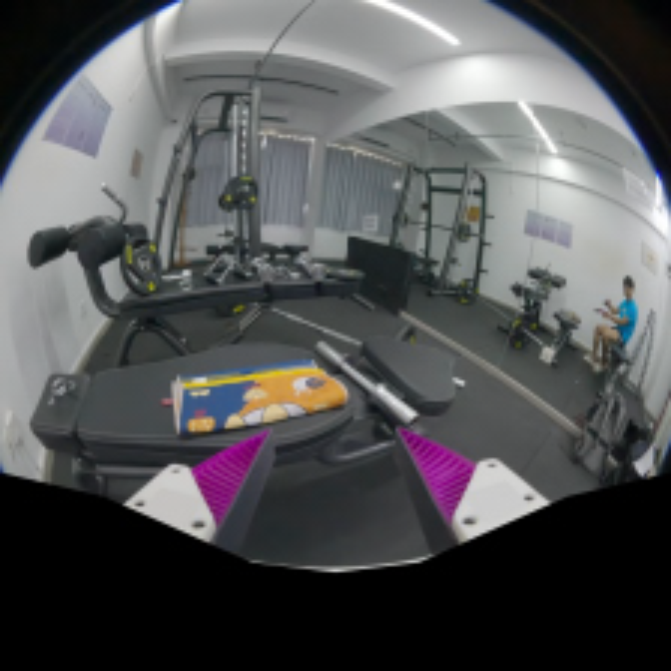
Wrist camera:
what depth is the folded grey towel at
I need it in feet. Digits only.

no folded grey towel visible

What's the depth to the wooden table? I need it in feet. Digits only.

not in this picture

